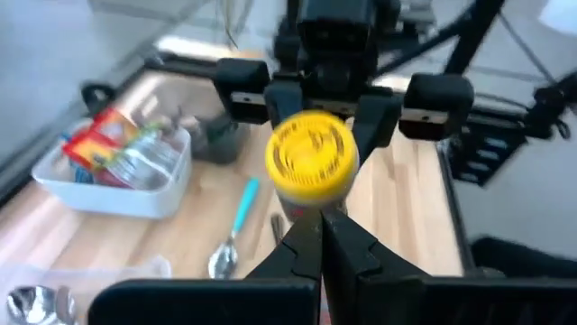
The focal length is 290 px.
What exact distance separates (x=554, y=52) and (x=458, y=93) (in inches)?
162.94

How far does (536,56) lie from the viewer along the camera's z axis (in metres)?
3.00

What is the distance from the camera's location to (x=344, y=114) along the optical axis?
0.23m

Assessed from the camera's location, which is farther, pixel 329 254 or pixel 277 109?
pixel 277 109

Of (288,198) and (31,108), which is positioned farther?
(31,108)

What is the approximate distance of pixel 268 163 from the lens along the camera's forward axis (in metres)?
0.16

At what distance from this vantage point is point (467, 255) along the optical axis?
466mm

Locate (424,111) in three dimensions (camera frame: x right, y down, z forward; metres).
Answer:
(0.093, -0.037, 0.203)

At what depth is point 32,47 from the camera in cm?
243.0

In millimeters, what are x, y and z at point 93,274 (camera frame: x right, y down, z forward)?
(-275, 152, 401)

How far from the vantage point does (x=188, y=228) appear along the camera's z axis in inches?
18.13

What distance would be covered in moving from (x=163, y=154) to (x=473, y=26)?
0.60 meters

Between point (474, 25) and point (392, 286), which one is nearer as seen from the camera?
point (392, 286)

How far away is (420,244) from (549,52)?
3.88 metres

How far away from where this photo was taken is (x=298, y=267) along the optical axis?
6.2 cm

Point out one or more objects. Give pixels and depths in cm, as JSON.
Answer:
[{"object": "yellow lid", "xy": [311, 153], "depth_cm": 15.2}]

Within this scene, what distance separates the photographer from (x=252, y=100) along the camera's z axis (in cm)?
23.4

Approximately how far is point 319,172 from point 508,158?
0.79 meters
